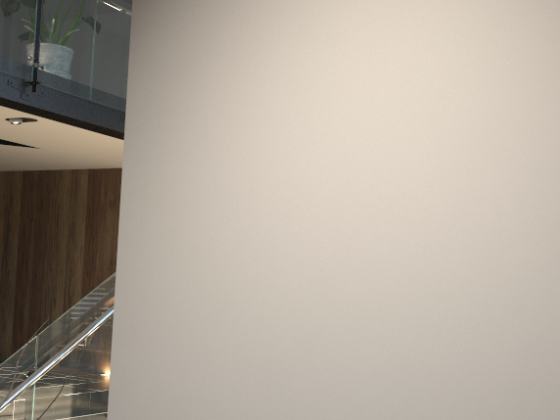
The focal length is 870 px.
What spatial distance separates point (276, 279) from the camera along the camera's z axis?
150 cm

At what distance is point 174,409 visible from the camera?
1568 mm

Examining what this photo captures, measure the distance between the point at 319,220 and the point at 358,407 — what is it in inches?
12.5

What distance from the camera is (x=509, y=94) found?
134 cm

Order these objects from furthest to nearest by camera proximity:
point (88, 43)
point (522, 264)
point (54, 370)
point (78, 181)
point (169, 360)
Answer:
1. point (78, 181)
2. point (88, 43)
3. point (54, 370)
4. point (169, 360)
5. point (522, 264)

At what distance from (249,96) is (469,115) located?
15.8 inches

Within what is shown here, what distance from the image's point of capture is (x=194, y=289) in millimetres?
1576

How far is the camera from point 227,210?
1559 mm

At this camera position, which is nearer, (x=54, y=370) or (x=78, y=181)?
(x=54, y=370)

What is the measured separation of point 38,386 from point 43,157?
590 cm

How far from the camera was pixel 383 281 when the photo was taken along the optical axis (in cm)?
141

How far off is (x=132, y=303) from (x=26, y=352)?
3735 mm

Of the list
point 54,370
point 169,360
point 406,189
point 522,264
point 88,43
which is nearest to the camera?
point 522,264

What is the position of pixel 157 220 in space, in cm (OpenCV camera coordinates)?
(-23, 2, 163)

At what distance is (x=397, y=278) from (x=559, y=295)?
9.8 inches

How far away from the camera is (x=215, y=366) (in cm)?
154

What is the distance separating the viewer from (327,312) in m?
1.45

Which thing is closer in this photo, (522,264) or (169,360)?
(522,264)

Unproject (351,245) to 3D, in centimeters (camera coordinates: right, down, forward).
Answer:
(12, 6, 144)

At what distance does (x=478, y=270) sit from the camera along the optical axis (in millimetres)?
1335

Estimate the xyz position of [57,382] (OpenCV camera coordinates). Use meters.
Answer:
(-1.39, 1.08, 5.33)

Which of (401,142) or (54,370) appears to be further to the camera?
(54,370)

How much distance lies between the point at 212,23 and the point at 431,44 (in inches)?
16.7
